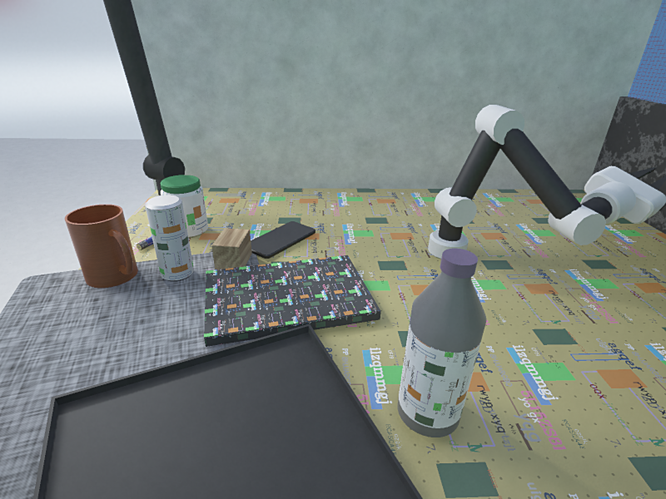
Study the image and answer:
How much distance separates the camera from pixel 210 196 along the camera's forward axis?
0.983 meters

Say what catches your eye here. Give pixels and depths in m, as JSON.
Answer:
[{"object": "phone", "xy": [280, 239], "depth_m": 0.769}, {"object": "jar", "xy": [190, 201], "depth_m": 0.747}, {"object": "book", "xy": [284, 298], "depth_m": 0.584}, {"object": "block", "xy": [231, 249], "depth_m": 0.651}]

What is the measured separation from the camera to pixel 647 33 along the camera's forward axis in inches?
35.81

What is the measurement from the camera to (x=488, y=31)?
0.892 meters

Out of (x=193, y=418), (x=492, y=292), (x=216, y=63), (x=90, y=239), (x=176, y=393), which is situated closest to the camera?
(x=193, y=418)

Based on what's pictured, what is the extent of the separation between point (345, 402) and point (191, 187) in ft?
1.653

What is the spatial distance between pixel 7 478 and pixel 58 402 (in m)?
0.079

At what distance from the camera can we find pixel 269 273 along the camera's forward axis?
645mm

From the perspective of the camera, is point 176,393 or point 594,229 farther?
point 594,229

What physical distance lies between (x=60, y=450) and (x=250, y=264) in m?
0.380

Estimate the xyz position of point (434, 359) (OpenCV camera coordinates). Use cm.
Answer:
(9.3, 10.1, 35.9)

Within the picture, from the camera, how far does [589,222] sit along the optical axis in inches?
23.24

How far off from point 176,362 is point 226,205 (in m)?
0.531

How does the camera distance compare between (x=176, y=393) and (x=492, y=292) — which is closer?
(x=176, y=393)

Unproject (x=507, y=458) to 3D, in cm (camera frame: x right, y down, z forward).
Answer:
(17.3, 20.7, 38.8)

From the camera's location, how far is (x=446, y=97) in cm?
95.7

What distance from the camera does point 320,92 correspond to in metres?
0.938

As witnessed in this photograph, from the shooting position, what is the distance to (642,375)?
0.489m
